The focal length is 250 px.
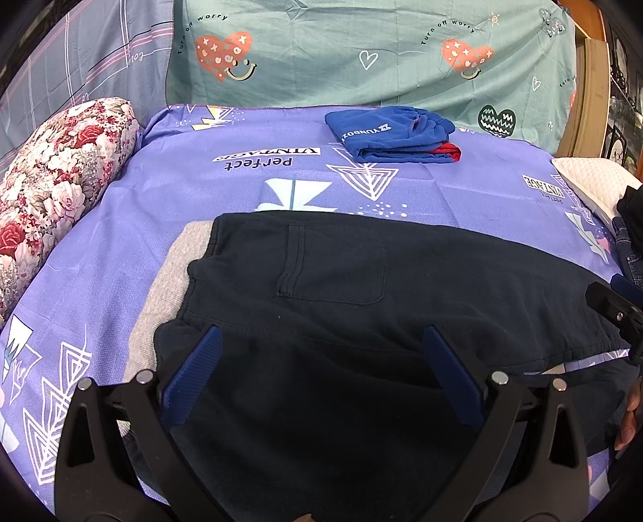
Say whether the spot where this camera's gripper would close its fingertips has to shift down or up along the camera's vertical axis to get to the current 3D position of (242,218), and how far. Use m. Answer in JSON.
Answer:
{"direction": "up", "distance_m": 0.071}

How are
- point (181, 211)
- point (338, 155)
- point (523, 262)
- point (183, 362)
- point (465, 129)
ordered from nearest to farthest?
point (183, 362)
point (523, 262)
point (181, 211)
point (338, 155)
point (465, 129)

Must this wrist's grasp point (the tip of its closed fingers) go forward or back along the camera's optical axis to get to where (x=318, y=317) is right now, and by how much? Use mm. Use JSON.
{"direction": "forward", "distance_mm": 37}

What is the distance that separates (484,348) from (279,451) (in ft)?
0.507

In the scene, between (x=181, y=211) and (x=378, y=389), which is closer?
(x=378, y=389)

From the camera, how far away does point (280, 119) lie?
46.5 centimetres

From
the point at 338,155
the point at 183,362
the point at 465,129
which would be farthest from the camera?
the point at 465,129

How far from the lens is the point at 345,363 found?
140 mm

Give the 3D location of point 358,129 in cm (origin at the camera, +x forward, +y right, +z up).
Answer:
(38.0, 6.2, 21.4)

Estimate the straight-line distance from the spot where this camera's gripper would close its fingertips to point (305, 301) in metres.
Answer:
0.050

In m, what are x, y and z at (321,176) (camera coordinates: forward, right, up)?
(0.323, 0.000, 0.107)

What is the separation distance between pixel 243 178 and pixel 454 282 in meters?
0.286

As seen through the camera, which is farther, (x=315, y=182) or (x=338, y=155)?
(x=338, y=155)

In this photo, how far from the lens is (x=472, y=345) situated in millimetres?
148

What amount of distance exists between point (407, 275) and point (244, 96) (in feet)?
1.865

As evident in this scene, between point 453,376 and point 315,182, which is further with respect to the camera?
point 315,182

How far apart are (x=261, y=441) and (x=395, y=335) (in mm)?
110

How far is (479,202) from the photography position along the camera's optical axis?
1.001 ft

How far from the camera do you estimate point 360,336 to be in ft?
0.512

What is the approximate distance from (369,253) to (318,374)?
11.5cm

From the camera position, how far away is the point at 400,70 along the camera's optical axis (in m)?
0.431

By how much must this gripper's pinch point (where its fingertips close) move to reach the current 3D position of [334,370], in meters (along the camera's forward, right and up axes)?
(0.005, 0.007, -0.033)

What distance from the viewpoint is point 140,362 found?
128mm

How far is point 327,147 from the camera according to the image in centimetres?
37.3

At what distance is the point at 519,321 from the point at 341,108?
0.521 m

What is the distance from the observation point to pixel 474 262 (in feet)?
0.688

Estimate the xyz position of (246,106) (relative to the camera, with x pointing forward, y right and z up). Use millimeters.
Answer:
(518, -189, 373)
